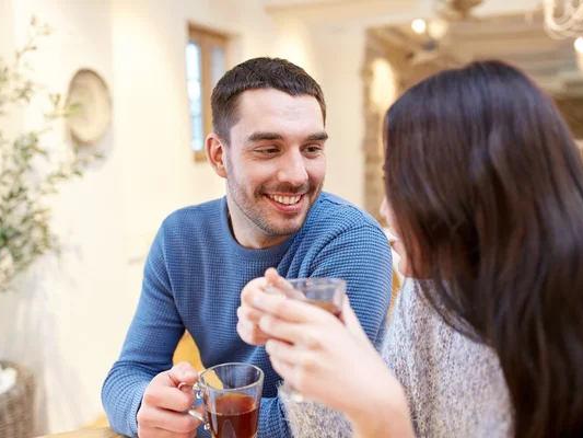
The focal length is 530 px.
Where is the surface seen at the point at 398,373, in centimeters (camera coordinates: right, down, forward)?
(20, 29, 101)

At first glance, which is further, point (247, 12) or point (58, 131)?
point (247, 12)

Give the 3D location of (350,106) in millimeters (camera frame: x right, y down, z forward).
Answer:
(650, -1236, 5865)

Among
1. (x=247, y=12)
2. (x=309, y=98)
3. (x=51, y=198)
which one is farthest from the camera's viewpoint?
(x=247, y=12)

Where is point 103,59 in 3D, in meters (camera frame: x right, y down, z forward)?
(-1.04, -0.88, 2.93)

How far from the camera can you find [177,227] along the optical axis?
140 centimetres

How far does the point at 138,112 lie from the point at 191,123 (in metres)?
0.69

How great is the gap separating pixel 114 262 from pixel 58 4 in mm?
1415

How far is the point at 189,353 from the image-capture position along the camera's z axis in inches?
147

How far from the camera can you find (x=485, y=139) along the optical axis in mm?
724

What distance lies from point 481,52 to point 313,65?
3970 mm

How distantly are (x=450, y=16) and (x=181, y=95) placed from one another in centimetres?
215

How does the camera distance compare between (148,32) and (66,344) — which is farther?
(148,32)

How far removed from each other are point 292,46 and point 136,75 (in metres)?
2.09

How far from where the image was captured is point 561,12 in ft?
17.5

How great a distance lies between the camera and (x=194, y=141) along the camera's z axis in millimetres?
4216

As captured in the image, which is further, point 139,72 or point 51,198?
point 139,72

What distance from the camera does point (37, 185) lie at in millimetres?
2504

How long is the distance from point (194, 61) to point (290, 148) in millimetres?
3224

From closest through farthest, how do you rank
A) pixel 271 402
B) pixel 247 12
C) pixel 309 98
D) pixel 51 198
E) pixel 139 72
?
pixel 271 402 < pixel 309 98 < pixel 51 198 < pixel 139 72 < pixel 247 12

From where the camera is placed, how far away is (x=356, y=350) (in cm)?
65

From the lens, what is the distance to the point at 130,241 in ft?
11.1

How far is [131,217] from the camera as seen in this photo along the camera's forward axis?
3486 mm
